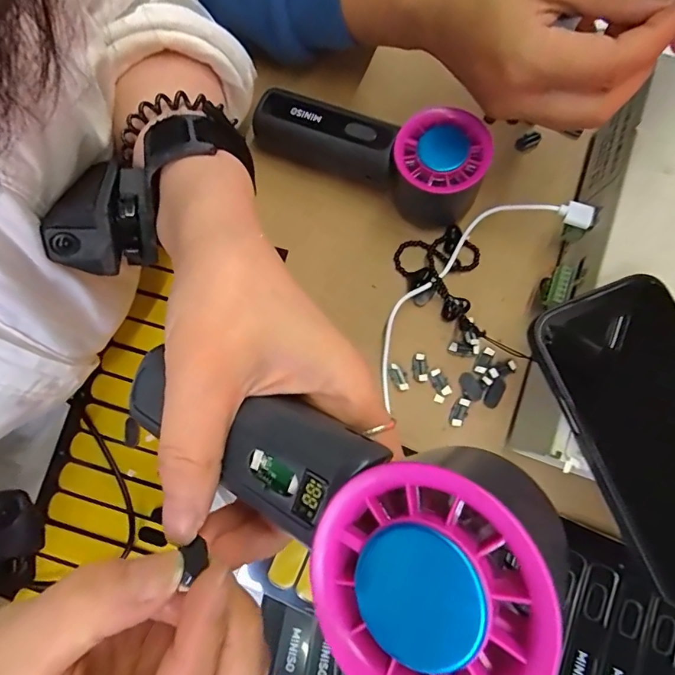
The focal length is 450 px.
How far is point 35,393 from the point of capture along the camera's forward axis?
0.726 feet

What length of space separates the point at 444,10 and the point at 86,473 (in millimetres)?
336

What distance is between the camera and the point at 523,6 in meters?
0.206

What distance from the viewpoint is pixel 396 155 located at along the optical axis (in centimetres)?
26.9

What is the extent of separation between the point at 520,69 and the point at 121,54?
0.197 m

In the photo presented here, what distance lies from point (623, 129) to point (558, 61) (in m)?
0.103

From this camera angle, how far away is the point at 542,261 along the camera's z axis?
30.7 cm

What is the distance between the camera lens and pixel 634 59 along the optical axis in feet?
0.675

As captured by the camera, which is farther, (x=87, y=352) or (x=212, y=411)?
(x=87, y=352)

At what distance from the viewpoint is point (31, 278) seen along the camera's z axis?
0.193 meters

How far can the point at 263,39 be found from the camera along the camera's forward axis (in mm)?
310

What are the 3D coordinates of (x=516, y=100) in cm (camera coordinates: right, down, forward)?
(9.4, -12.4, 23.2)

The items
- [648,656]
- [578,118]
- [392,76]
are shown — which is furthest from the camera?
[392,76]

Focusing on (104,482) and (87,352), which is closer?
(87,352)

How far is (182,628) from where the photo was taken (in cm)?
12.4

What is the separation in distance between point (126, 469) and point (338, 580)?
0.708ft

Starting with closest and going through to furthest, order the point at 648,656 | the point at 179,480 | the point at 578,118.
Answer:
the point at 179,480 < the point at 578,118 < the point at 648,656

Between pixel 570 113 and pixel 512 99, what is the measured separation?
0.099ft

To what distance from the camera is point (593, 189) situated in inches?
11.41

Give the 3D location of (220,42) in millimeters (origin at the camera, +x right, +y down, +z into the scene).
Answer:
(-65, -163, 246)

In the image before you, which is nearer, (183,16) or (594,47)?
(594,47)

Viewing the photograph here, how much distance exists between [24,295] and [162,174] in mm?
78

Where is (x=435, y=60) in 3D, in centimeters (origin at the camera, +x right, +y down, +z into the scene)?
(5.9, -16.7, 26.9)
